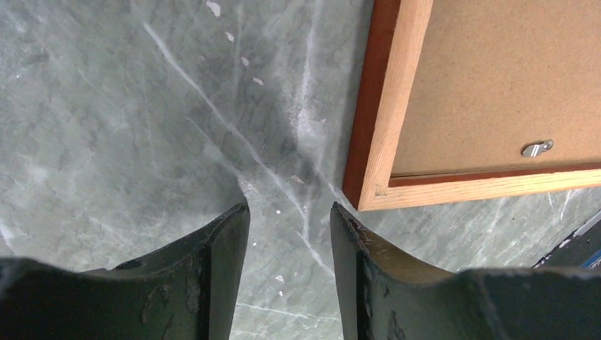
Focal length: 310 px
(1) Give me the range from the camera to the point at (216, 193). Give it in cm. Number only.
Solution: 14.3
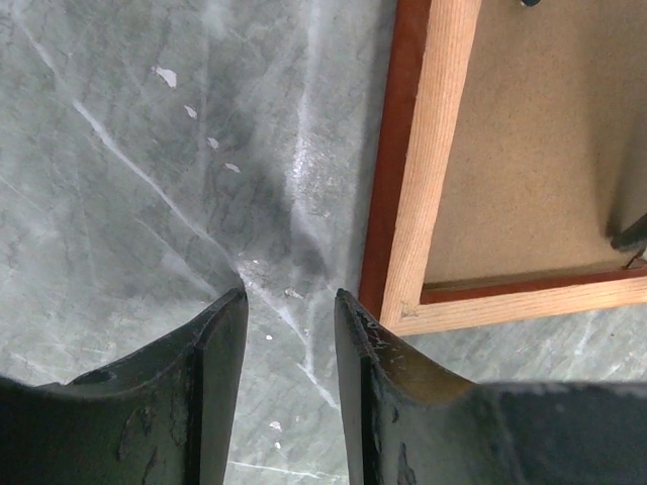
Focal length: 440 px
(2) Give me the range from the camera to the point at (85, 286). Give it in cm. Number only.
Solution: 13.2
